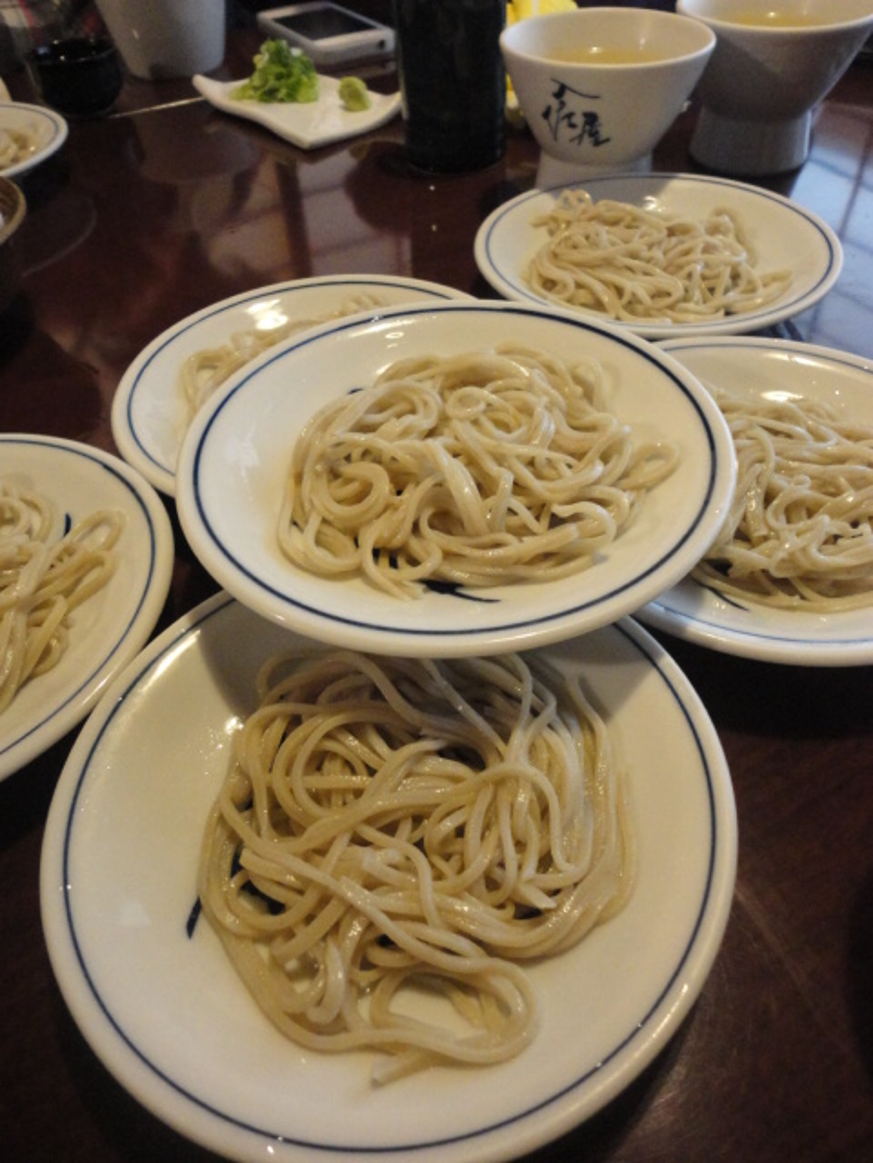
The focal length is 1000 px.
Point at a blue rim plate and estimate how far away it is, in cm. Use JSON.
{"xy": [215, 1020], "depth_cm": 22.5}
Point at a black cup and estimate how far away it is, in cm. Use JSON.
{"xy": [77, 75], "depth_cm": 67.3}
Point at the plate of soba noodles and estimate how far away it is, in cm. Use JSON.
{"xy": [455, 480], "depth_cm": 28.3}
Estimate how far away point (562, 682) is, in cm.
28.3
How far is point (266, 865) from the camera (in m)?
0.251
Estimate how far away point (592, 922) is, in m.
0.237
